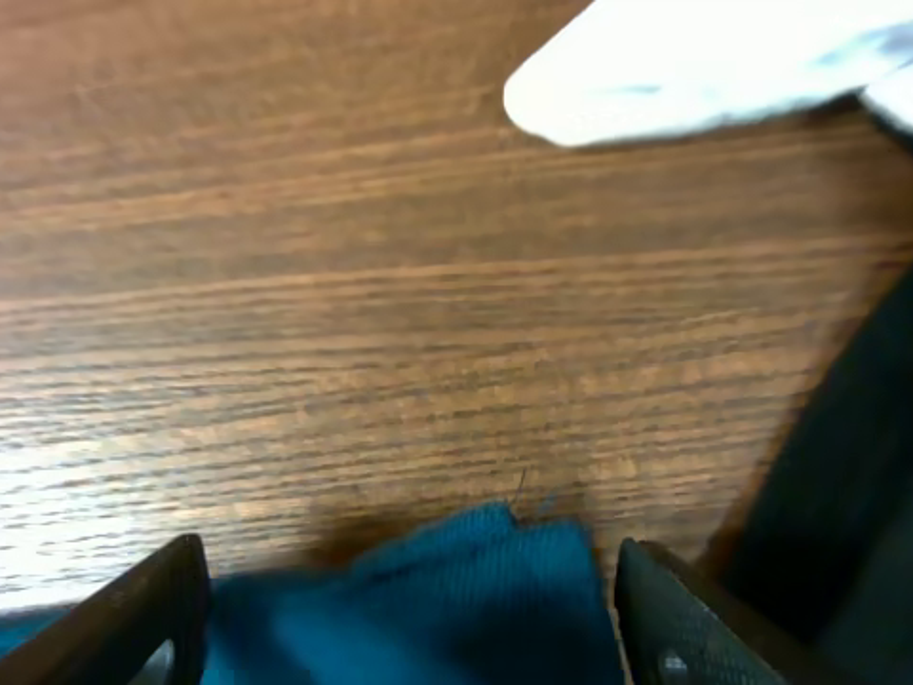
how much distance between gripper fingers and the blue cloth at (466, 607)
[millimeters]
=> Approximately 16 mm.
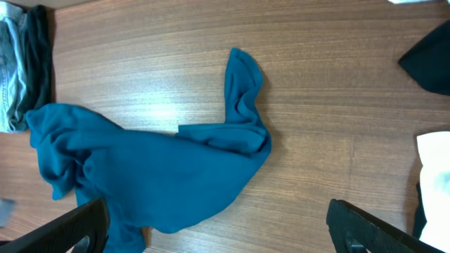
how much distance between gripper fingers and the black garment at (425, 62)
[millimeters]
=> Approximately 349 mm.
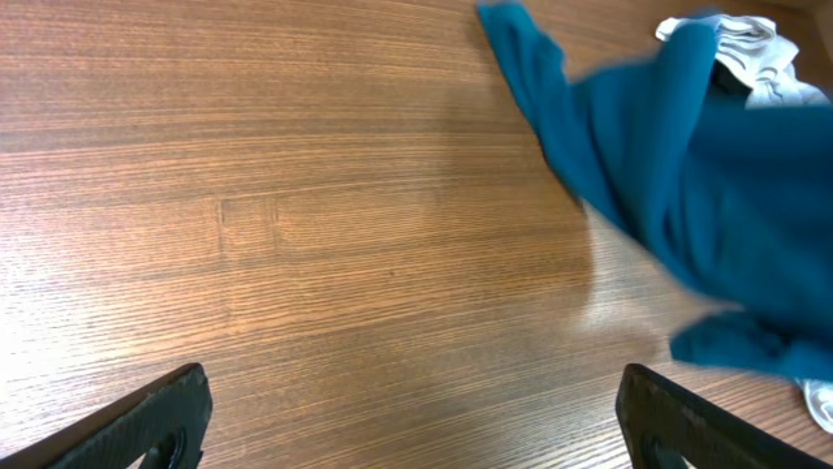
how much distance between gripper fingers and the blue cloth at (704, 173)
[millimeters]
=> Approximately 305 mm.
